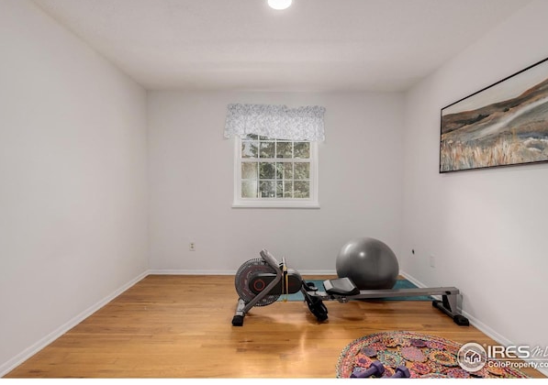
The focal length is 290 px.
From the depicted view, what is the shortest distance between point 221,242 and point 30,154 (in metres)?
2.36

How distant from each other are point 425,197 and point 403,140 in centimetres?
97

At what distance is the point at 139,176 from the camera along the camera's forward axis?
12.5 feet

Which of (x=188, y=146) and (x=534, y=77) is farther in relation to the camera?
(x=188, y=146)

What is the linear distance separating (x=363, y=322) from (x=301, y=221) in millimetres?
1663

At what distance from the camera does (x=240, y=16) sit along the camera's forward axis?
2263 mm

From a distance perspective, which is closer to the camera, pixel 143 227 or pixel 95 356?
pixel 95 356

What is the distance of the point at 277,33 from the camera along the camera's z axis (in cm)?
250

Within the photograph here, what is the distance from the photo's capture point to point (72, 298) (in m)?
2.54

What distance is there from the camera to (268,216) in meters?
4.01

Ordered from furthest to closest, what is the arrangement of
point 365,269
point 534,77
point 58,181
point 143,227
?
1. point 143,227
2. point 365,269
3. point 58,181
4. point 534,77

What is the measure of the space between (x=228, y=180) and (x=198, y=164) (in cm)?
46

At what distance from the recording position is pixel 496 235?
2.34 metres

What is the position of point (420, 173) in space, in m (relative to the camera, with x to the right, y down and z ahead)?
(1.80, -0.23, 3.54)

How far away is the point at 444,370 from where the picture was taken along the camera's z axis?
1.85 metres

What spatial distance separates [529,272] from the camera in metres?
2.04

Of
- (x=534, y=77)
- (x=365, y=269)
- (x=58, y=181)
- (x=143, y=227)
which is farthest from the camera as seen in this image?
(x=143, y=227)

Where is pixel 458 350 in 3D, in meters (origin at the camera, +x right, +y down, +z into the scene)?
(1.35, 1.16, 2.10)

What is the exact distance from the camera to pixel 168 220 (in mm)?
4018

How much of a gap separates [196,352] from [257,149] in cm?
270

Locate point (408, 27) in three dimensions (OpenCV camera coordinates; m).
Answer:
(1.12, -1.37, 2.39)

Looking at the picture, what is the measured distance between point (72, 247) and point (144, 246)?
55.1 inches

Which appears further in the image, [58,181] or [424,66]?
[424,66]
